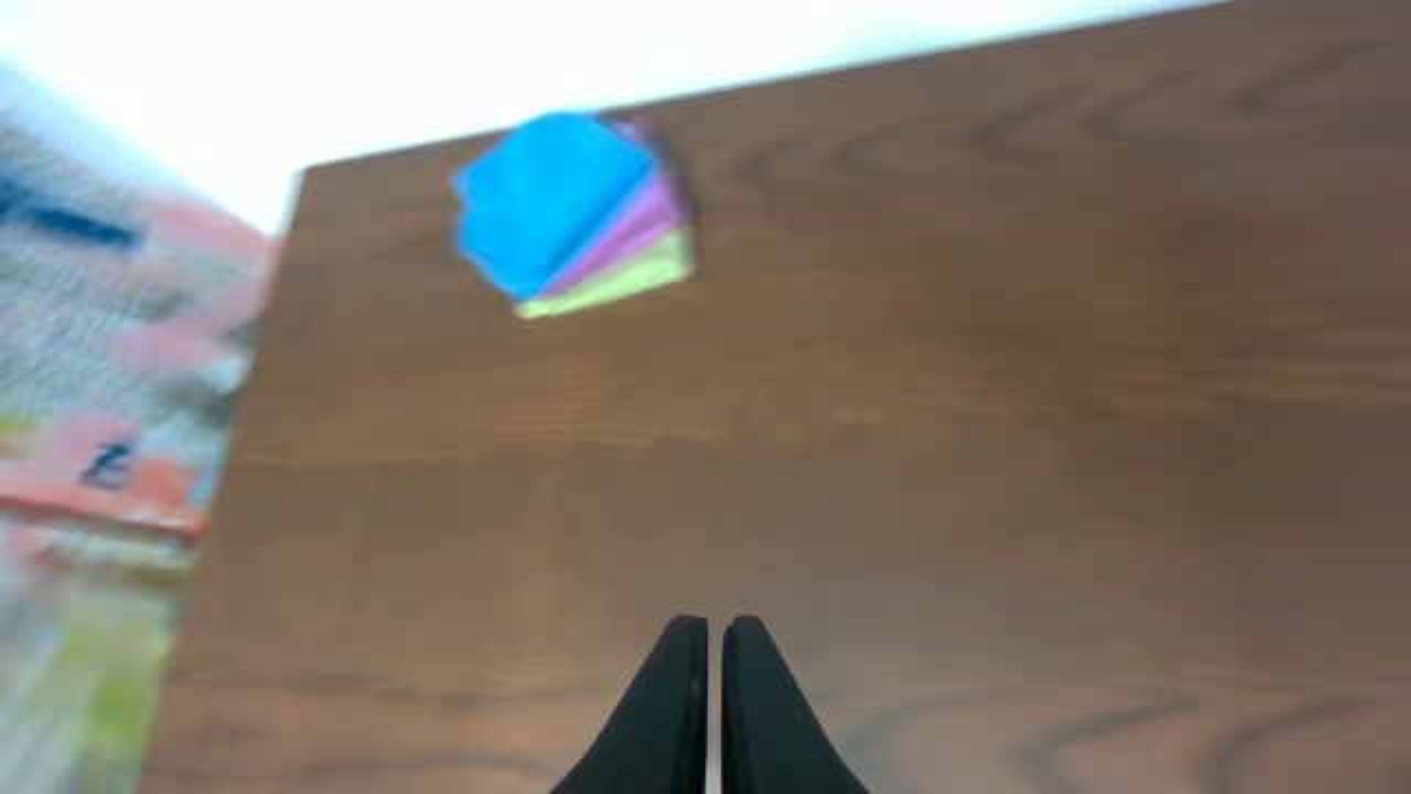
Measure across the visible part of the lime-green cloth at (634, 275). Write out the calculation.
True span ≈ 13.8 cm
Edges: (549, 315), (689, 250)
Span in pixels = √((689 - 549)² + (315 - 250)²) = 154 px
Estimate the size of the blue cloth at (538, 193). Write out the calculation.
True span ≈ 16.1 cm
Edges: (471, 259), (609, 126)
Span in pixels = √((609 - 471)² + (259 - 126)²) = 192 px
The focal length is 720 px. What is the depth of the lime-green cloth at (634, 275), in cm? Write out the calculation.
Distance = focal length · true span / span in pixels = 720 · 13.8 / 154 = 64.5 cm
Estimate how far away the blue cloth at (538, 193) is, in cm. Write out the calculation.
Distance = focal length · true span / span in pixels = 720 · 16.1 / 192 = 60.4 cm
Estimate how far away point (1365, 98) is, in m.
0.523
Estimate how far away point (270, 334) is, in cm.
73.5
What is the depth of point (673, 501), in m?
0.556
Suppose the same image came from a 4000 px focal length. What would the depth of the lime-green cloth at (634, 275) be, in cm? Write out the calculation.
Distance = focal length · true span / span in pixels = 4000 · 13.8 / 154 = 358.4 cm
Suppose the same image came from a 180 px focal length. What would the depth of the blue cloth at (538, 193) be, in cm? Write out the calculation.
Distance = focal length · true span / span in pixels = 180 · 16.1 / 192 = 15.1 cm
